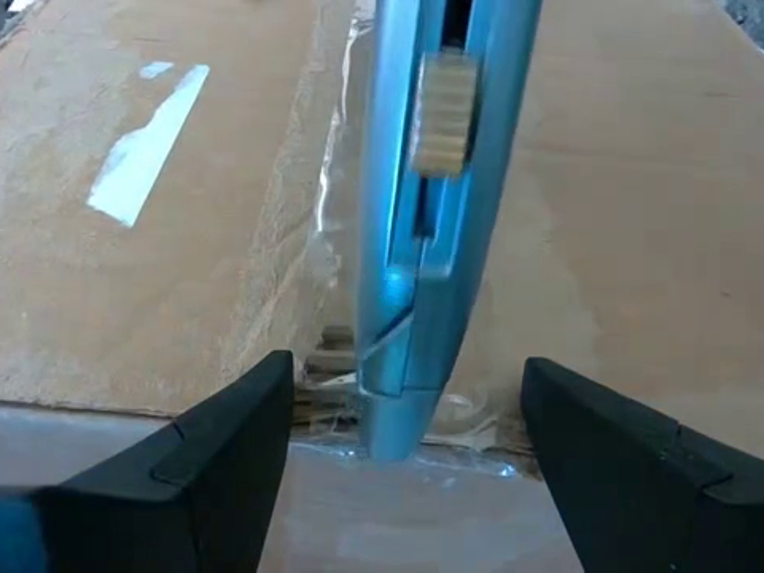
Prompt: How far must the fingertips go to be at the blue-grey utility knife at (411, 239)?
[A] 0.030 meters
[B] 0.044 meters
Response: B

